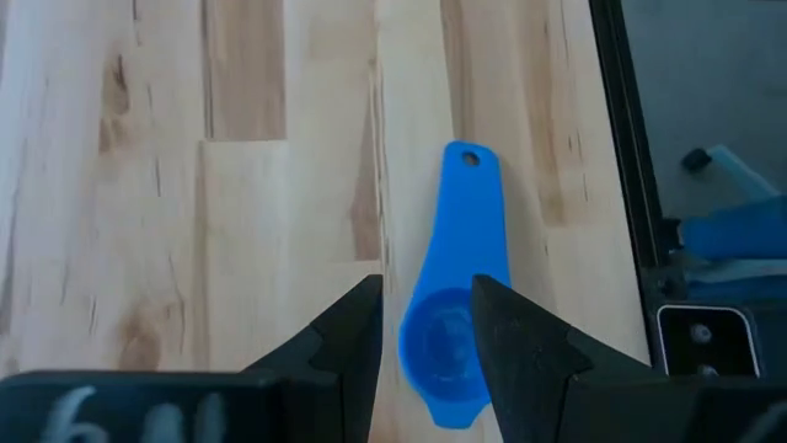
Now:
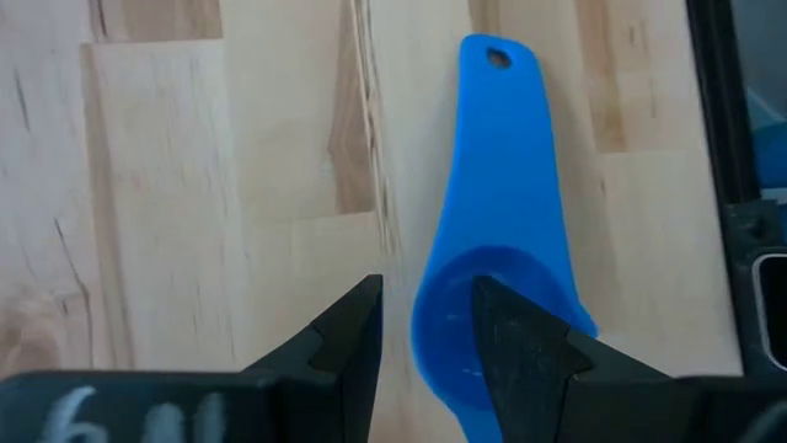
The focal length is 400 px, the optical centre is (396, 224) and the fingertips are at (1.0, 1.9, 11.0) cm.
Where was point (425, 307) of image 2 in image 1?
[410, 330]
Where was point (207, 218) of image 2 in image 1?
[266, 257]
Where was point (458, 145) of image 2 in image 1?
[438, 218]
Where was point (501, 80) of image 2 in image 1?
[472, 173]
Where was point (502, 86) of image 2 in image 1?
[472, 178]
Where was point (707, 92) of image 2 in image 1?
[627, 185]
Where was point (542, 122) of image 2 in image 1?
[498, 204]
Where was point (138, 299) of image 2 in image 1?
[215, 310]
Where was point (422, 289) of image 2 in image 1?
[407, 316]
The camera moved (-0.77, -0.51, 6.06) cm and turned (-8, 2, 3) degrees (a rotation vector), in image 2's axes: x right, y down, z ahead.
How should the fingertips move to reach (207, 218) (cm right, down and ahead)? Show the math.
Same point in image 1: (266, 257)
Lens distortion: small
With the camera's turn undone = (266, 257) rotated by (8, -2, -3) degrees = (251, 208)
Disparity in x = 251 − 207 = 44 px
Pixels from centre = 251 − 396 = -145 px
Depth = (focal length × move right − pixels from centre × move ahead) ÷ disparity = (400 × (-0.77) − (-145) × 6.06) ÷ 44 = (-308 − (-878.7)) ÷ 44 = 570.7 ÷ 44 = 13.0 cm
Right of the camera = (x − centre x) × depth ÷ focal length = (207 − 396) × 13.0 ÷ 400 = -6.1 cm
Down from the camera = (y − centre y) × depth ÷ focal length = (218 − 224) × 13.0 ÷ 400 = -0.2 cm
From the fingertips = (right, down, depth) − fingertips = (-6.1, -0.2, 13.0) − (1.0, 1.9, 11.0) = (-7.1, -2.1, 2.0) cm
Is that point where the fingertips would close? no
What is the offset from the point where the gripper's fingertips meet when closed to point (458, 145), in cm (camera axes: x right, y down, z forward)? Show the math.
Same point in image 1: (438, 218)
Lens distortion: small
With the camera's turn undone = (438, 218) rotated by (8, -2, -3) degrees = (422, 160)
Disparity in x = 422 − 458 = -36 px
Pixels from centre = 422 − 396 = 26 px
Depth = (focal length × move right − pixels from centre × move ahead) ÷ disparity = (400 × (-0.77) − 26 × 6.06) ÷ (-36) = (-308 − 157.56) ÷ (-36) = -465.56 ÷ (-36) = 12.9 cm
Right of the camera = (x − centre x) × depth ÷ focal length = (458 − 396) × 12.9 ÷ 400 = 2.0 cm
Down from the camera = (y − centre y) × depth ÷ focal length = (145 − 224) × 12.9 ÷ 400 = -2.5 cm
From the fingertips = (right, down, depth) − fingertips = (2.0, -2.5, 12.9) − (1.0, 1.9, 11.0) = (1.0, -4.4, 1.9) cm
Is that point where the fingertips would close? no
